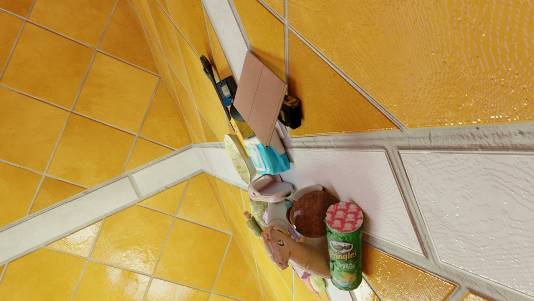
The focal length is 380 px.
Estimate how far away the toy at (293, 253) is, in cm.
86.3
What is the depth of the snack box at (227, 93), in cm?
119.0
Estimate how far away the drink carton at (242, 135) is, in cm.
119.6
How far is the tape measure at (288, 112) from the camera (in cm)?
79.3
